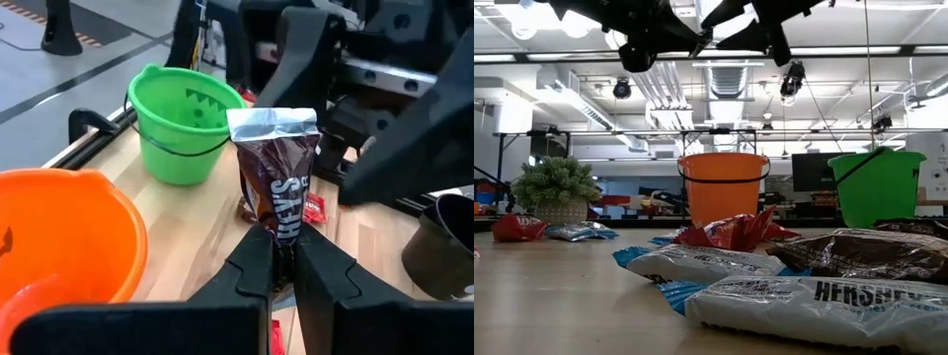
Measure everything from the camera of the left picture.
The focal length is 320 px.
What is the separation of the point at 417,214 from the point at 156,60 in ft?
8.056

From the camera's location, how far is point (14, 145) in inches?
62.63

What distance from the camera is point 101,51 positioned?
247.6 centimetres

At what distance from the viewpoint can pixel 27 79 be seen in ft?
6.542

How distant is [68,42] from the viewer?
2277 mm

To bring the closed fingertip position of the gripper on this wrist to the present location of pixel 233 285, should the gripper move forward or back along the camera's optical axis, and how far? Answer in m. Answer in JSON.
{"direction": "back", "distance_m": 0.045}

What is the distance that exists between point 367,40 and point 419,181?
0.248 ft

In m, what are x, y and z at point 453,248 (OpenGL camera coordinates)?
(0.297, -0.098, -0.420)

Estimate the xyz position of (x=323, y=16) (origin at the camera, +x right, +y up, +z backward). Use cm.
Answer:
(3.8, 7.1, -13.8)

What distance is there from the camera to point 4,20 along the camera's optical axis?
2.392m

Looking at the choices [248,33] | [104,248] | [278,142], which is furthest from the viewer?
[104,248]

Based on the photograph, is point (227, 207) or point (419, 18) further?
point (227, 207)

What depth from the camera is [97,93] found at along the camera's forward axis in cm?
207.8

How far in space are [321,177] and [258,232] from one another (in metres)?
0.562

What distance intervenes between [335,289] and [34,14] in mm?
3265

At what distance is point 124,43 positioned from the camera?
2.669 meters

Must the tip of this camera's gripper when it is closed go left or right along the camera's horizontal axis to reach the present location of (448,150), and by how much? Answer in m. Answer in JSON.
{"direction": "right", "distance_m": 0.062}

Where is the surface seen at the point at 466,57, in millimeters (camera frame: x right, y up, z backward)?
(78, 41, -104)

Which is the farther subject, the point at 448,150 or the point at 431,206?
the point at 431,206

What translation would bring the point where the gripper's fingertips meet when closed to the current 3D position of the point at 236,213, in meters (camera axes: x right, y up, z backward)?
(-0.016, -0.036, -0.393)

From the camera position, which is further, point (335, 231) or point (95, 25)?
point (95, 25)

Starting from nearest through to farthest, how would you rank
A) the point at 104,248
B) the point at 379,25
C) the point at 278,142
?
the point at 278,142 < the point at 379,25 < the point at 104,248

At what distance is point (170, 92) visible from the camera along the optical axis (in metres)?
0.518

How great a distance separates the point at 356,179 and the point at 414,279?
502mm

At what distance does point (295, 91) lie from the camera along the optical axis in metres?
0.136

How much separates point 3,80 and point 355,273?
7.838 feet

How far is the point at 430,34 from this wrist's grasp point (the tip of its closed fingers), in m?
0.107
